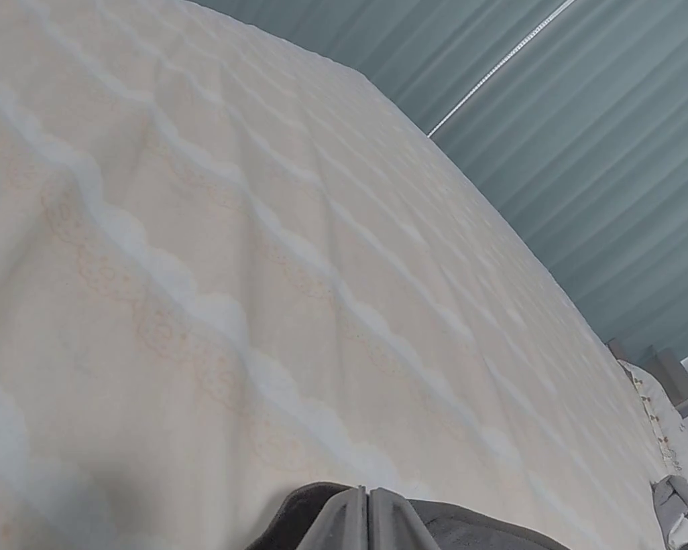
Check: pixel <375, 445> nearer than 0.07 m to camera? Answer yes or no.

no

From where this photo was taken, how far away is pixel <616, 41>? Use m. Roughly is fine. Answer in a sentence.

From the viewpoint of this photo, pixel <616, 41> is 0.96 m away.

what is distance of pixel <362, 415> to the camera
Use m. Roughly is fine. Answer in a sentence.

Pixel <362, 415> has a depth from the camera of 0.14 m.

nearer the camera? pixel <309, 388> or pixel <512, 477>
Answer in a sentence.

For pixel <309, 388> versus pixel <512, 477>, closer to the camera is pixel <309, 388>.

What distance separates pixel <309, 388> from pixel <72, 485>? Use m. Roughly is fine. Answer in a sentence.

The segment joining pixel <309, 388> and pixel <72, 485> has a length of 0.09 m.

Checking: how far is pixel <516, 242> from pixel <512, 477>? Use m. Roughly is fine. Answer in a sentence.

The distance from pixel <516, 242> to pixel <512, 477> is 0.81 m.

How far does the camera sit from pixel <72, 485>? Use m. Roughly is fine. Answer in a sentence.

The z-distance from the camera to pixel <72, 485> is 0.06 m.

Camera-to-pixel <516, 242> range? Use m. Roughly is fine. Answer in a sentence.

In camera coordinates, pixel <516, 242> has a depth of 0.87 m.

